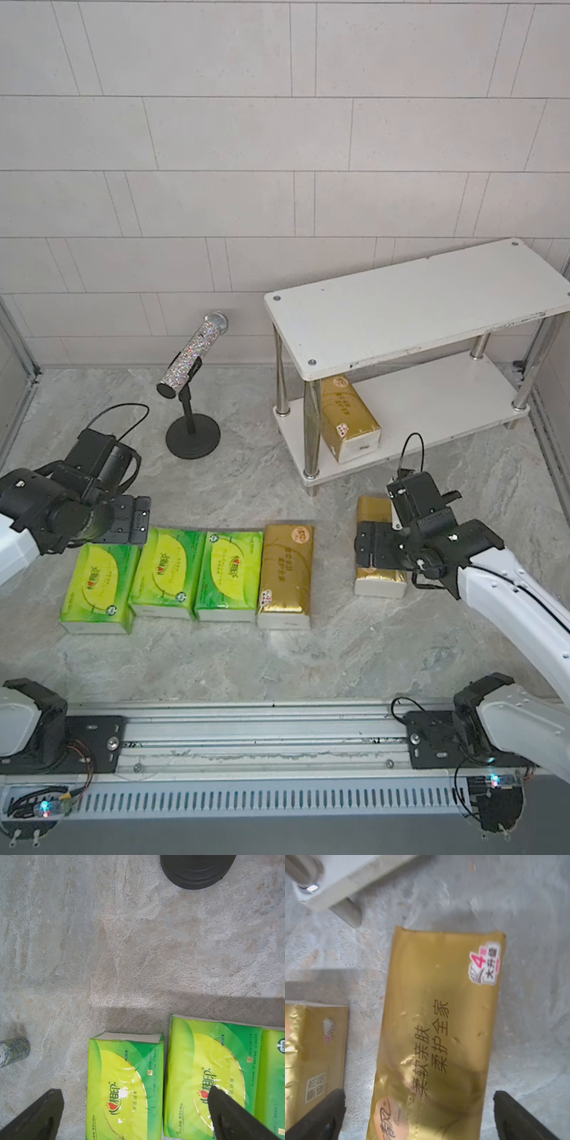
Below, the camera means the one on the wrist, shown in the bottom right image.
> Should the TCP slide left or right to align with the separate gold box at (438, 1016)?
Easy: right.
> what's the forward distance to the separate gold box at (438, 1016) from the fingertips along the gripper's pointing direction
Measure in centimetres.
Approximately 2.8 centimetres.
